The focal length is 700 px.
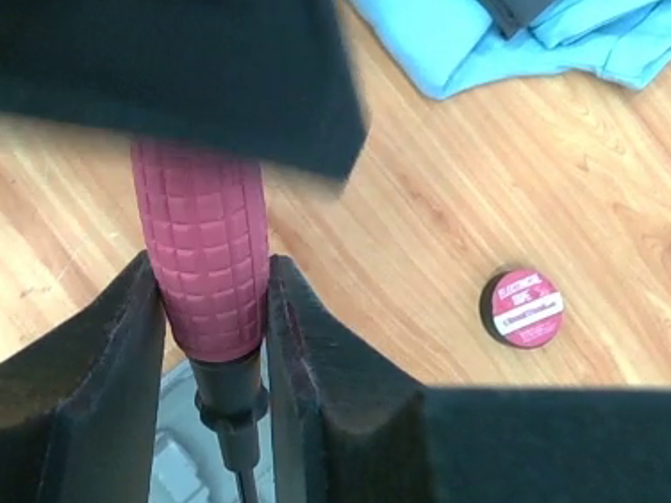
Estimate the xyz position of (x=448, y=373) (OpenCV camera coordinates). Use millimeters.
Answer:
(59, 65, 393)

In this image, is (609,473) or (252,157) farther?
(252,157)

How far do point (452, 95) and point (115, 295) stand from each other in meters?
0.319

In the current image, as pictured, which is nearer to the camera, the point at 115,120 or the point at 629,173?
the point at 115,120

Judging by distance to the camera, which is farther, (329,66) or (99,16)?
(329,66)

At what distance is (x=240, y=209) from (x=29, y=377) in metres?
0.045

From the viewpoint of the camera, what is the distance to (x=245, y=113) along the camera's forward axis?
0.311ft

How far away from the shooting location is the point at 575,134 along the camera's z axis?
16.71 inches

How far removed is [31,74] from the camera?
2.79 inches

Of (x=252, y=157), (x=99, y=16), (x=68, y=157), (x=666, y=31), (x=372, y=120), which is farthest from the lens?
(x=666, y=31)

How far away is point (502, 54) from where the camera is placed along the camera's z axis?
398 mm

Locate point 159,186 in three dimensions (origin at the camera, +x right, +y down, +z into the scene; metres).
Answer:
(-0.028, -0.010, 0.108)

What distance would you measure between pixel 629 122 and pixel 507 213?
0.100m

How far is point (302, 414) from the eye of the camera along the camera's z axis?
7.1cm

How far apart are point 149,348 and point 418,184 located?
29.4cm

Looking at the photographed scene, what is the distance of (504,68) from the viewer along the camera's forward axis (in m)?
0.402

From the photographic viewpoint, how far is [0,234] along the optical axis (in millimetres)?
333

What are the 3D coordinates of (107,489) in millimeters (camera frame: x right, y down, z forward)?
(-27, 29, 83)

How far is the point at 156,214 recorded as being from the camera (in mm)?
113

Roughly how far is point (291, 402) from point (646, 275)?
39.6 cm

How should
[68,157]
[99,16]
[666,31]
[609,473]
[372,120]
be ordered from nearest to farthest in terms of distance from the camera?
[609,473] → [99,16] → [68,157] → [372,120] → [666,31]

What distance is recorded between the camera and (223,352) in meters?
0.132

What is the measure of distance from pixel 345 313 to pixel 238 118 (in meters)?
0.290
